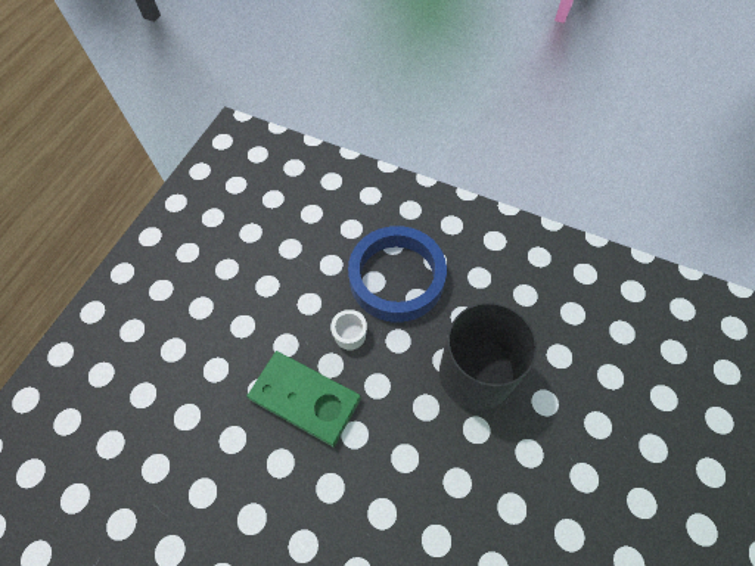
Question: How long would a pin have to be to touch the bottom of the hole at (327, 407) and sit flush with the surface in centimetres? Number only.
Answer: 1

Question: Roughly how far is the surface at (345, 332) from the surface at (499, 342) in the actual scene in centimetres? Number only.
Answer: 15

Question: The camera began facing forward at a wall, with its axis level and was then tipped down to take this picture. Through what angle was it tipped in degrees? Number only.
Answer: 63

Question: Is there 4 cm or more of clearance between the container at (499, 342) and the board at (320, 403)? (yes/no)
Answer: yes

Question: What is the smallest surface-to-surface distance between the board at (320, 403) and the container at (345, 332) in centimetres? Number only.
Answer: 3

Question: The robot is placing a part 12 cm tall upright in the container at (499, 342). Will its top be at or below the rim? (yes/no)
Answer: no

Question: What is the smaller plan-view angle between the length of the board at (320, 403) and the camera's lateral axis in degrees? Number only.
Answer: 28

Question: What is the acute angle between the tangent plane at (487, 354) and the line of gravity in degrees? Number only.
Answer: 90

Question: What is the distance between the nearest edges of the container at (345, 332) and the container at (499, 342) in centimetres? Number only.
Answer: 7

